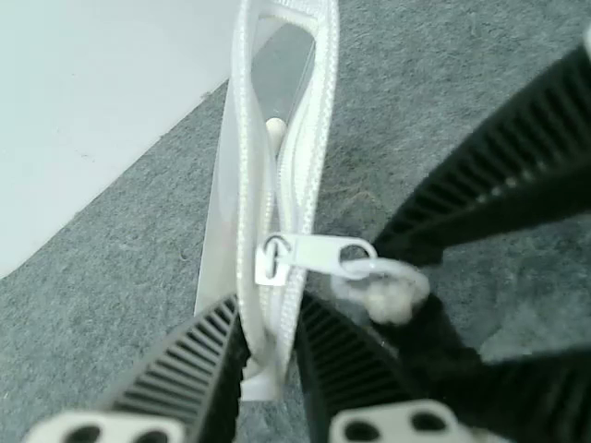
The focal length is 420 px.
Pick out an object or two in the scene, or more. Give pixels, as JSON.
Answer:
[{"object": "little white knob", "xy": [387, 298]}, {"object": "thick white zip", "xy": [281, 111]}]

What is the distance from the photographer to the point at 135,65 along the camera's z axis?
456 millimetres

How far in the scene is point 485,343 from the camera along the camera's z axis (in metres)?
0.201

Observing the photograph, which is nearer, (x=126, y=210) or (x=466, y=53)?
(x=466, y=53)

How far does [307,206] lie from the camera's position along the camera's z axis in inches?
4.27

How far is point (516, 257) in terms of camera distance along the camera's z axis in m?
0.213

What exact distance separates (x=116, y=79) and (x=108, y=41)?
43mm

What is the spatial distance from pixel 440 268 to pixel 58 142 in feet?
1.364

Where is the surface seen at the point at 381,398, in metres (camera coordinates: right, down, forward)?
(0.017, 0.034, 0.084)

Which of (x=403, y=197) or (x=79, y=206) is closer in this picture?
(x=403, y=197)

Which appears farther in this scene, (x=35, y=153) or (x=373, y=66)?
(x=35, y=153)

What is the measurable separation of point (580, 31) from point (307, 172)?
0.829 ft

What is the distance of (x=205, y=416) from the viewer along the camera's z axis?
82 mm

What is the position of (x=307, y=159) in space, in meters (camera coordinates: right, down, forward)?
(0.003, -0.018, 0.110)

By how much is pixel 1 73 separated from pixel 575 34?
45.0 centimetres

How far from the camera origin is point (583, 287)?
7.66 inches

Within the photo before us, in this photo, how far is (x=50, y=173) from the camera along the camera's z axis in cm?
45.9

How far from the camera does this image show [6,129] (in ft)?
1.316
